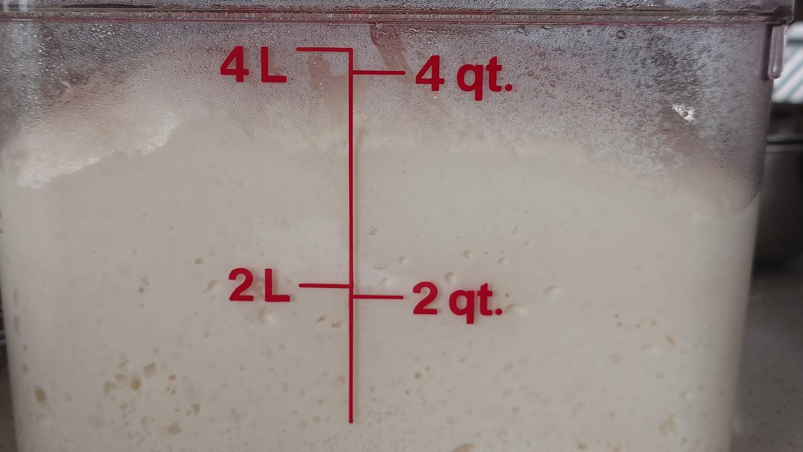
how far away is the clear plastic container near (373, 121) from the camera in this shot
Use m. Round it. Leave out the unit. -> 0.28
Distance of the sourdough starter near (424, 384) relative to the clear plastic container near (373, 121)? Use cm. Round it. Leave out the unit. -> 7
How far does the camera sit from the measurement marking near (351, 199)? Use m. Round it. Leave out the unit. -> 0.28
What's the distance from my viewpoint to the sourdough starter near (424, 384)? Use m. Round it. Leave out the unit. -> 0.29
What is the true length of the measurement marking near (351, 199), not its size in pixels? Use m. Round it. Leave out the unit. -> 0.09
